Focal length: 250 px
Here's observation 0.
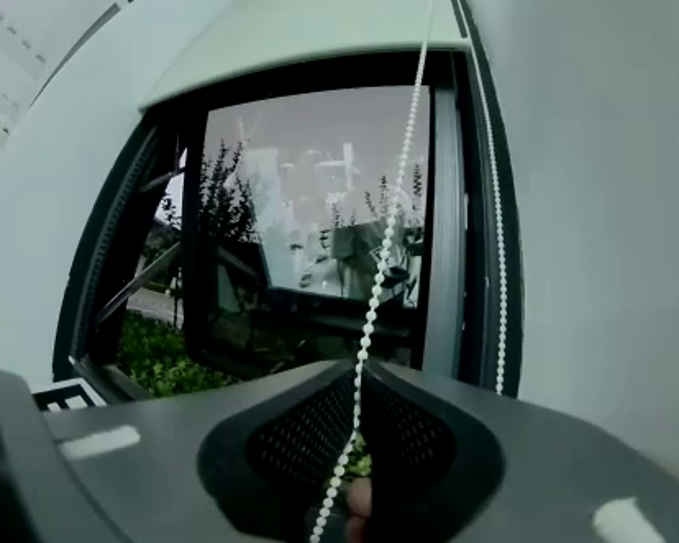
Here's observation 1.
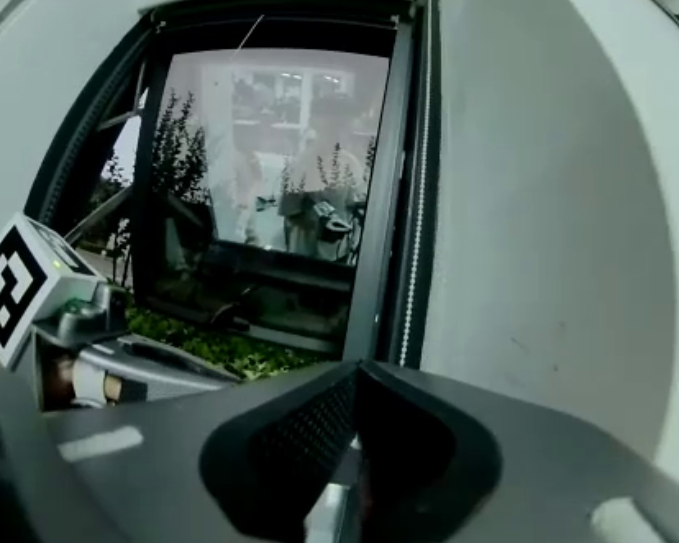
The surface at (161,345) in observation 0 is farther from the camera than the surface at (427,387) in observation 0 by 30.9 inches.
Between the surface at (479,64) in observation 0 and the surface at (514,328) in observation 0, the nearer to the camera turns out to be the surface at (514,328) in observation 0.
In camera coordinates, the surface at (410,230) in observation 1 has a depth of 10.5 inches.
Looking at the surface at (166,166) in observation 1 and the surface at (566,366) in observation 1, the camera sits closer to the surface at (566,366) in observation 1.
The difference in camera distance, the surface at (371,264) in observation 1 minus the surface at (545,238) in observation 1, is 8.6 inches.
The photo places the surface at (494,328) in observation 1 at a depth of 4.7 inches.
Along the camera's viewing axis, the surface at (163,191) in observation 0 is 21.5 inches out.
